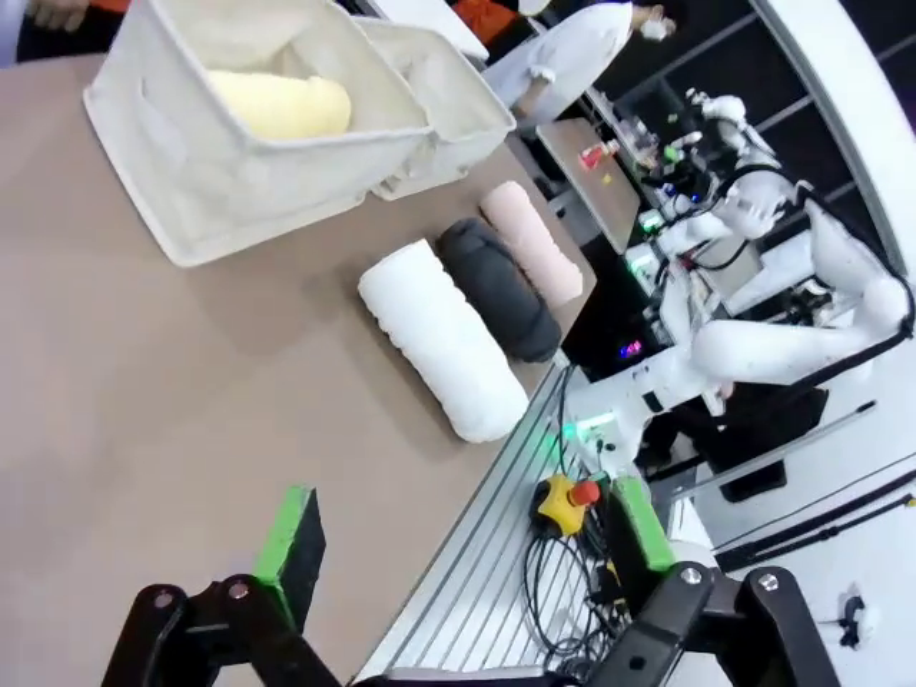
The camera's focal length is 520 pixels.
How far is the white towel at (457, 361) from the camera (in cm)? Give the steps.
Physical size ≈ 21.0 cm
Edge pixels: (384, 257), (508, 433)
Size in the image = √((508 − 384)² + (433 − 257)²) = 215 px
Depth = focal length × physical size ÷ size in the image = 520 × 21.0 ÷ 215 = 50.8 cm
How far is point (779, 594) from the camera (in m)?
0.084
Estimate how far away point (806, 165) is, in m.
3.487
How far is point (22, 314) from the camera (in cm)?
25.5
